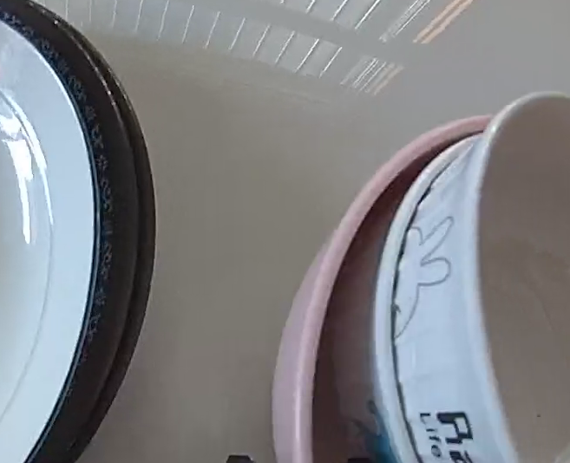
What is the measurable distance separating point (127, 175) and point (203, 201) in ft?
0.166

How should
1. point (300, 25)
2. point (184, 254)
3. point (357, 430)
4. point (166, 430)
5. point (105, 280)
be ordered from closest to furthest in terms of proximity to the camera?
1. point (357, 430)
2. point (105, 280)
3. point (166, 430)
4. point (184, 254)
5. point (300, 25)

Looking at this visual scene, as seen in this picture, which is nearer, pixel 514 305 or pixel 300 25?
pixel 514 305

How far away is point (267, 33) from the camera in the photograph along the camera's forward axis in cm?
22.6

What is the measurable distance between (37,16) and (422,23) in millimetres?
192

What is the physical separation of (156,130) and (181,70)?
0.030 metres

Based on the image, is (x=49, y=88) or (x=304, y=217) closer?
(x=49, y=88)

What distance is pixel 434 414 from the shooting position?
8.3cm

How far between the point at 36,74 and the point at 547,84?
0.900ft

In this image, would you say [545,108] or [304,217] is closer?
[545,108]

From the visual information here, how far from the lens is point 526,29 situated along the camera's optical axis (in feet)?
0.983

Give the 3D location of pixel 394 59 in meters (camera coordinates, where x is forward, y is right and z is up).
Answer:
(0.246, 0.052, 0.085)

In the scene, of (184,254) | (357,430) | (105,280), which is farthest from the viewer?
(184,254)

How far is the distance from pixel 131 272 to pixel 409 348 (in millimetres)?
79

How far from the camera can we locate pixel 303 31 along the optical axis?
9.17 inches

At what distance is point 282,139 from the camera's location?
21.1cm

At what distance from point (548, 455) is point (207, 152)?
15.6cm

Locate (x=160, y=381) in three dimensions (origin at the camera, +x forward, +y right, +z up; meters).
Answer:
(0.167, -0.042, -0.049)

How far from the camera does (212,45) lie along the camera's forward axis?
0.214 meters

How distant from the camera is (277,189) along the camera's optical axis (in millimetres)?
203

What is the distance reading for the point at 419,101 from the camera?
0.243m

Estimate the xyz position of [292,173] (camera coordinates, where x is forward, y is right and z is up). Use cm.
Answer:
(20.8, 0.3, 2.3)

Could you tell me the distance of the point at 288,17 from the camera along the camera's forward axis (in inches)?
9.15
